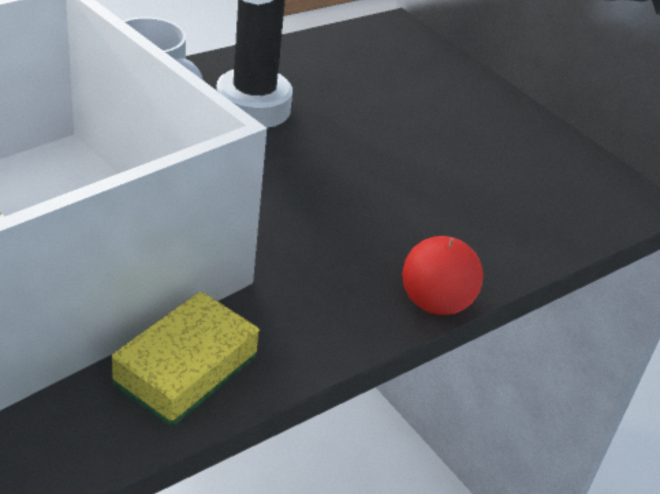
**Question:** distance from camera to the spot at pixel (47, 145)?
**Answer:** 998 mm

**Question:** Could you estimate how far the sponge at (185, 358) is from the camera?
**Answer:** 754 mm

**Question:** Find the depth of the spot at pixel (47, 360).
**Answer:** 744 mm

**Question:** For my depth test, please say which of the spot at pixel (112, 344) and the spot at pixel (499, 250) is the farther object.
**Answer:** the spot at pixel (499, 250)

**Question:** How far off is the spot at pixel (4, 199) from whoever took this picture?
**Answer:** 923 mm

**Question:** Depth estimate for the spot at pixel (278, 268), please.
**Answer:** 899 mm

